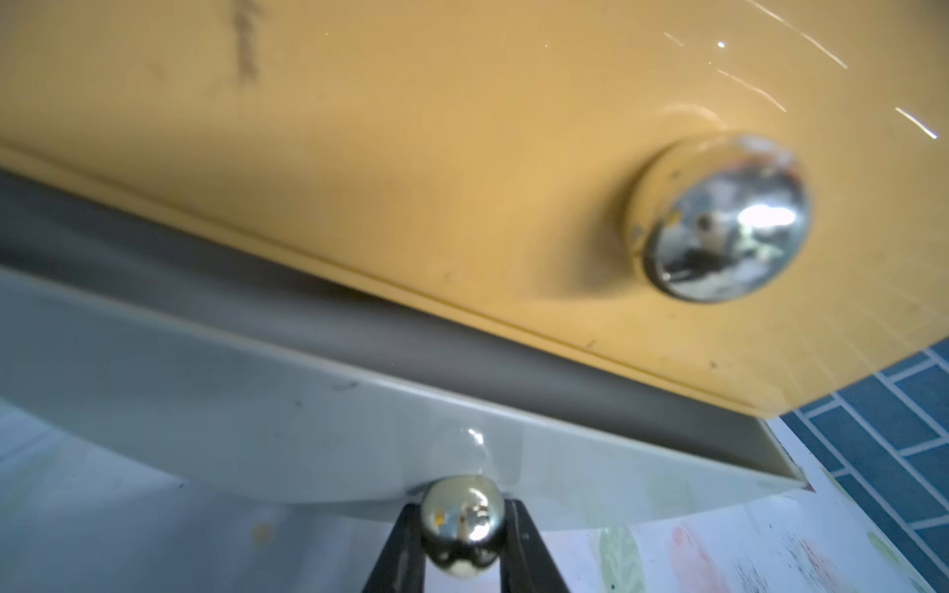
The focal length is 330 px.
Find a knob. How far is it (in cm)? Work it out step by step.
Position in the image: (716, 227)
Endpoints: (692, 139), (741, 295)
Size in pixels = sqrt((741 - 692)^2 + (295 - 139)^2) = 164 px
Real size: about 2.2 cm
Depth = focal length * real size / size in pixels = 330 * 2.2 / 164 = 4.4 cm
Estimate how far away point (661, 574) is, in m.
0.18
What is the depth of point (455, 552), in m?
0.08
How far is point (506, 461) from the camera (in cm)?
8.4
